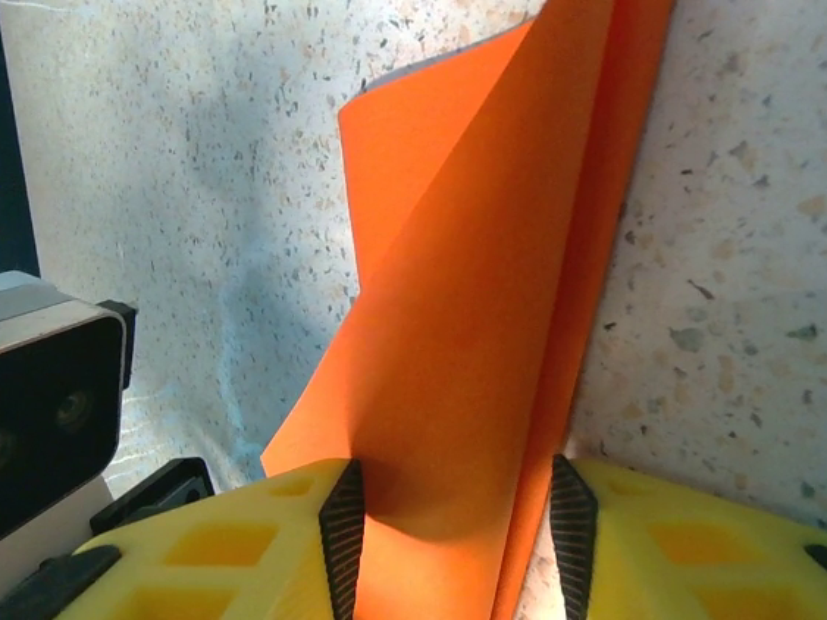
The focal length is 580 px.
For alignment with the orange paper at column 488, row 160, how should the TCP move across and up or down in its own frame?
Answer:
Right: 0.4 centimeters, then up: 5.1 centimeters
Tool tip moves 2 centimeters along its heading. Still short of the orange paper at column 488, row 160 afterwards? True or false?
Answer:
False
